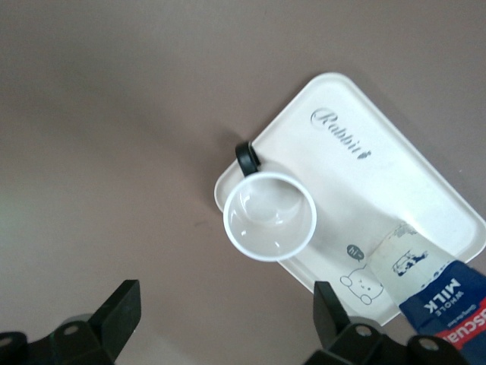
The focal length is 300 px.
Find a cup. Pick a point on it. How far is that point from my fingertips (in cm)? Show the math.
Where the fingertips would meet: pixel (227, 297), depth ≈ 16.4 cm
Cup: pixel (269, 214), depth ≈ 39.1 cm
Ahead = object depth − fingertip depth = 39.1 − 16.4 = 22.7 cm
Right of the fingertips ≈ 4.2 cm
Down from the fingertips ≈ -2.4 cm
Total distance = √(ahead² + right² + down²) = √(22.7² + 4.2² + (-2.4)²) = 23.2 cm
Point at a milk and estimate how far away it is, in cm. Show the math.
Position in the image: (437, 293)
Edge pixels: (415, 330), (460, 261)
Span in pixels = √((460 − 415)² + (330 − 261)²) = 82 px
Actual span ≈ 7.6 cm
Depth = focal length × actual span / span in pixels = 300 × 7.6 / 82 = 27.8 cm
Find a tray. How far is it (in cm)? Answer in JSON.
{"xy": [410, 174], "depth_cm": 36.5}
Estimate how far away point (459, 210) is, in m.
0.371
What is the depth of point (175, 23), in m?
0.345
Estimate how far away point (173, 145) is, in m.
0.381
